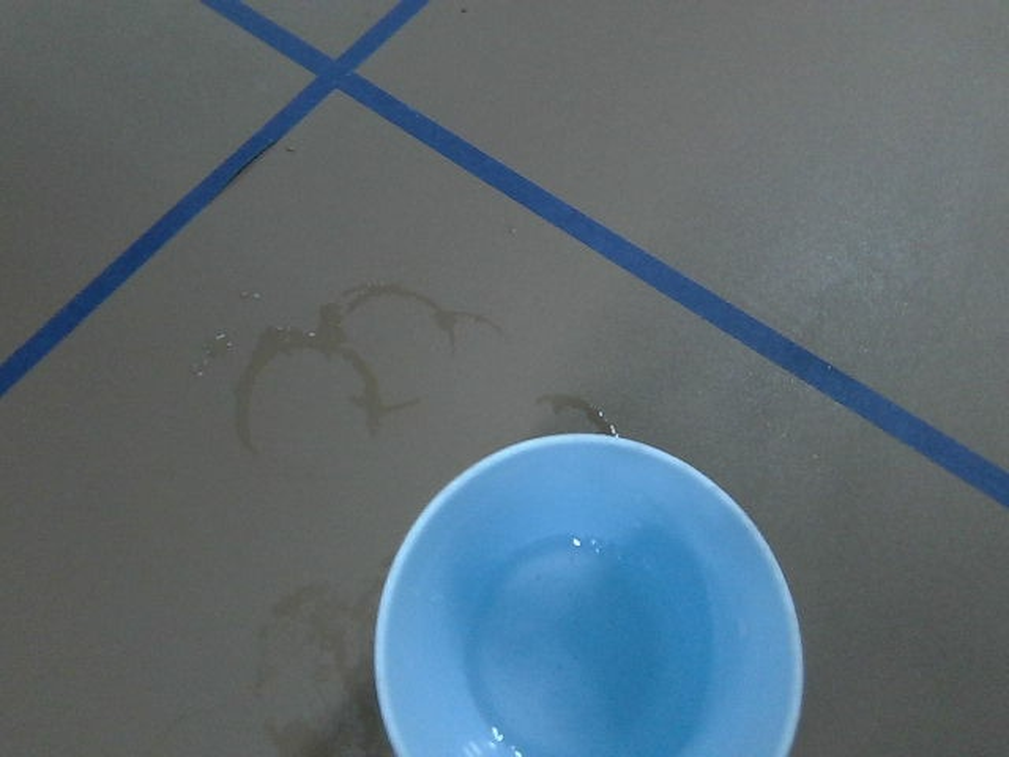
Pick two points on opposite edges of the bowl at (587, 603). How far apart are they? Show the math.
Physical size ≈ 7.7 cm
Opposite edges: (382, 595), (789, 595)
Apparent size = 789 − 382 = 407 px
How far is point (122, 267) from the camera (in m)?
0.265
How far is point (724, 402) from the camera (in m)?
0.234
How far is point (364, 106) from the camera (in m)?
0.286
